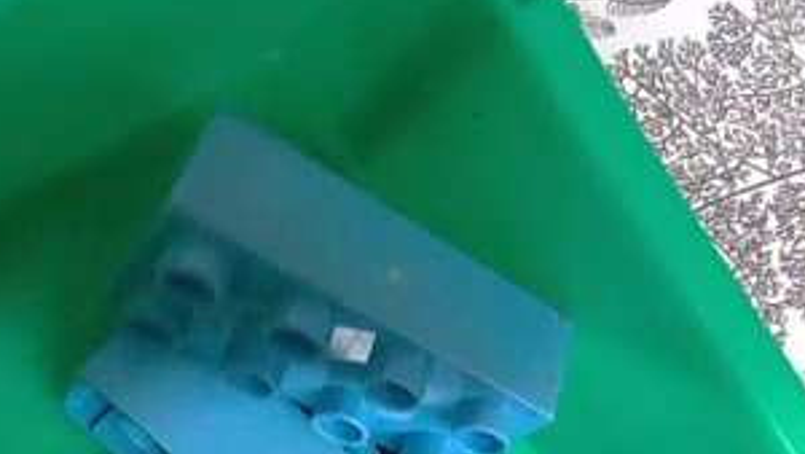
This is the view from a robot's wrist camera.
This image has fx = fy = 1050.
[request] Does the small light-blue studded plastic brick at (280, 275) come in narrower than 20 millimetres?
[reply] No.
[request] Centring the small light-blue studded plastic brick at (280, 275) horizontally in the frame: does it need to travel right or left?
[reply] right
